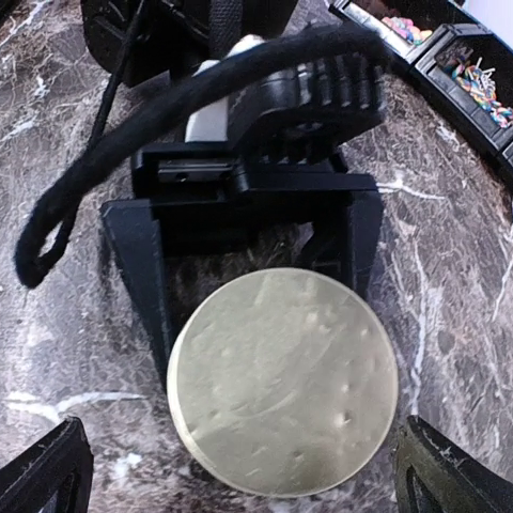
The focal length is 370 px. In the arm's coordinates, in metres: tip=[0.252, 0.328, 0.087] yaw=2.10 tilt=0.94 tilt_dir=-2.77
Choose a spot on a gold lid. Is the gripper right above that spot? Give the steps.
Gold lid: at (283, 376)
Spot straight below the gripper: (233, 442)
Error right in the picture ≈ 0.017 m
Error up in the picture ≈ 0.023 m
Picture right, in the arm's axes = (cos(yaw), sin(yaw)) = (cos(2.10), sin(2.10)) = (-0.505, 0.863)
Picture up, in the arm's axes = (-sin(yaw), cos(yaw)) = (-0.863, -0.505)
Move = error right * picture right + error up * picture up = 0.017 * (-0.505, 0.863) + 0.023 * (-0.863, -0.505) = (-0.028, 0.003) m
New position = tip + move = (0.252, 0.328) + (-0.028, 0.003) = (0.224, 0.331) m
Distance to move = sqrt((-0.028)^2 + 0.003^2) = 0.028 m
Lined up (within 0.02 m)? 0.028 >= 0.02, so no
